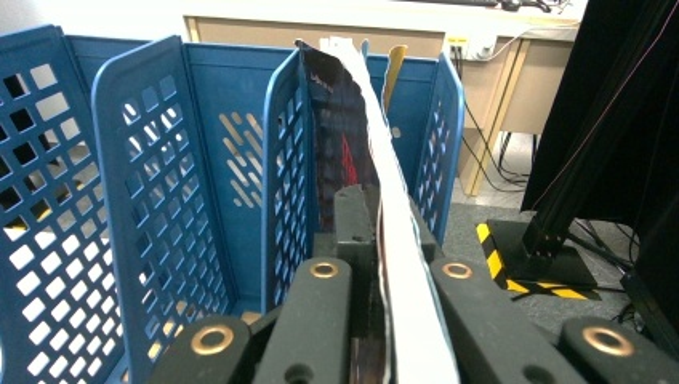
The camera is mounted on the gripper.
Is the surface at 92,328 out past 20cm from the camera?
Yep.
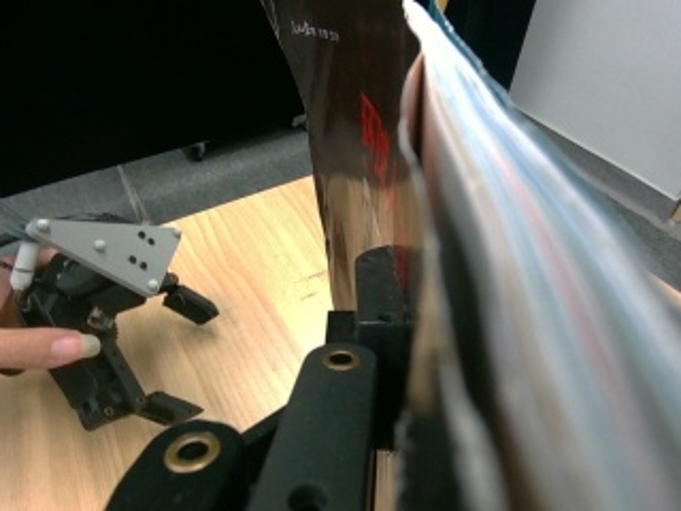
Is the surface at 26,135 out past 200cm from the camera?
Nope.
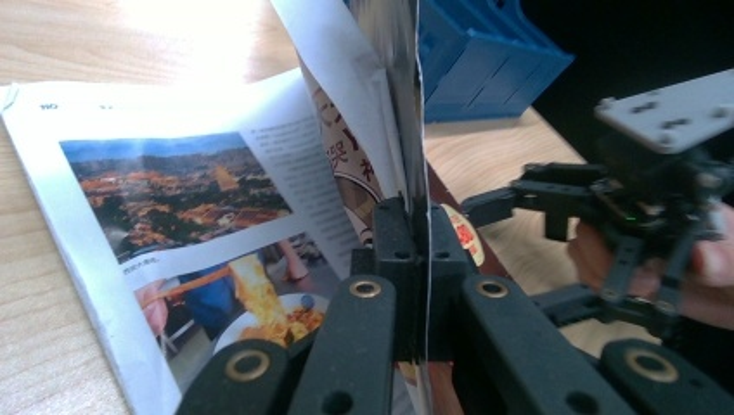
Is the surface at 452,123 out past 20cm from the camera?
Yep.
